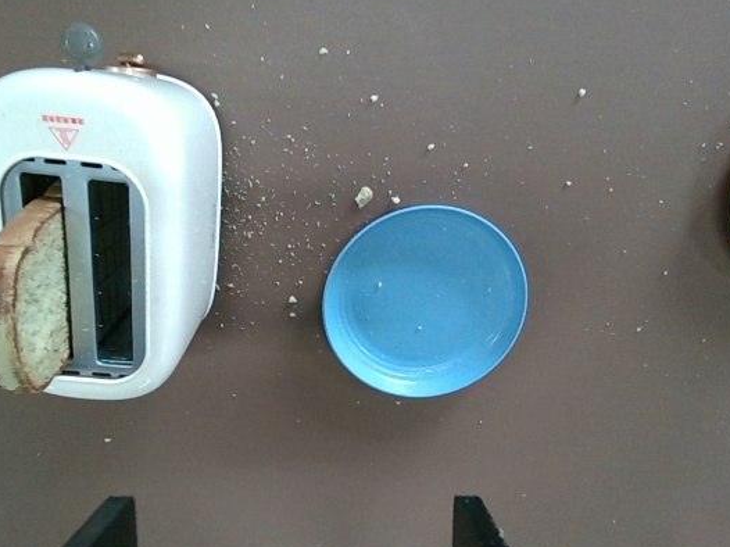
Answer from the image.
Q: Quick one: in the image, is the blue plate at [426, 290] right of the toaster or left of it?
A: right
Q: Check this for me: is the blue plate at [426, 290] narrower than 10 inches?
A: Yes.
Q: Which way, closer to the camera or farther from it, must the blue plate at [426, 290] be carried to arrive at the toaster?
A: closer
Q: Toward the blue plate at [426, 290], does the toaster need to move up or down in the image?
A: down
